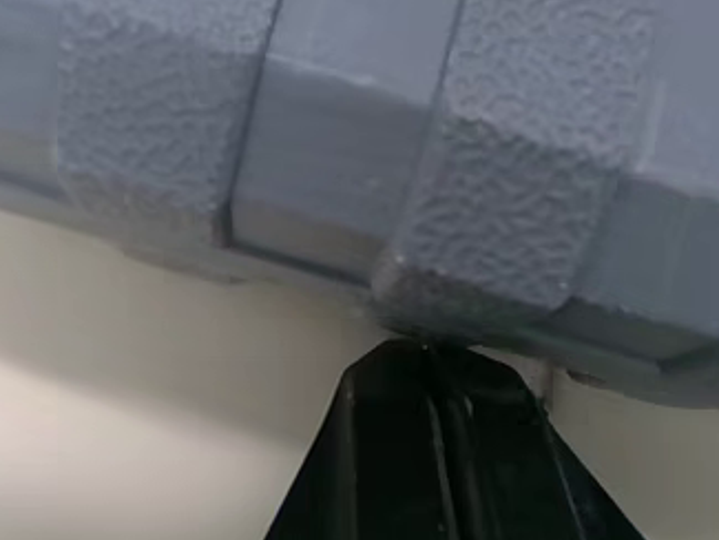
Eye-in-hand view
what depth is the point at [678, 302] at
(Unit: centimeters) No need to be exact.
6 cm.
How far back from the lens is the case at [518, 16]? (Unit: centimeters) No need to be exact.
6 cm.
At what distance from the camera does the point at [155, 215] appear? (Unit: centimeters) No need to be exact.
6 cm.
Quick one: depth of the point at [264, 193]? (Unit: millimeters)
61 mm.
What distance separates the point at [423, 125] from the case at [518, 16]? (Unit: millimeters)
10 mm.
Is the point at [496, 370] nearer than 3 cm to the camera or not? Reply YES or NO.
NO.
